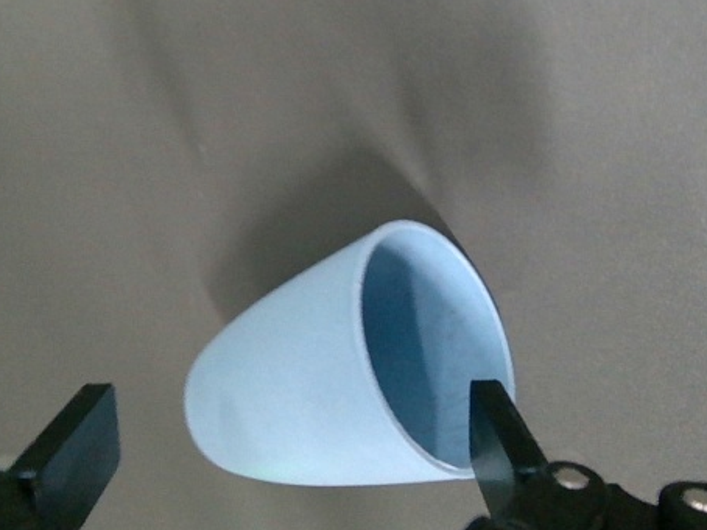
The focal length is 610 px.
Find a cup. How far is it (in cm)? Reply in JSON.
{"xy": [337, 384], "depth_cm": 16.2}
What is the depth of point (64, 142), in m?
0.282
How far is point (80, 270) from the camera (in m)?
0.305
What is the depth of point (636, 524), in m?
0.099
